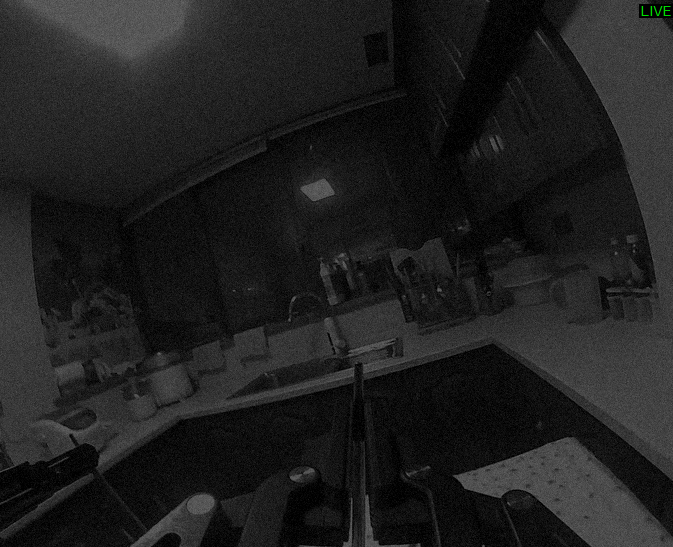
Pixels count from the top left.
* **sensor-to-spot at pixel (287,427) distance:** 4.0 ft
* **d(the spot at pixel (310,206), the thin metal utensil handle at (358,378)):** 6.3 ft
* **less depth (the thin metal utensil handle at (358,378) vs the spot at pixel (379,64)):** the thin metal utensil handle at (358,378)
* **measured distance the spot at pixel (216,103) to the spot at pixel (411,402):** 5.8 ft
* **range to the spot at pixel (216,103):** 5.2 ft
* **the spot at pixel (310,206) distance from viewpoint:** 6.6 ft
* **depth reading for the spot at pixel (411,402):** 3.8 ft
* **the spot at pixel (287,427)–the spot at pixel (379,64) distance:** 6.3 ft
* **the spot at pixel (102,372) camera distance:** 4.9 ft
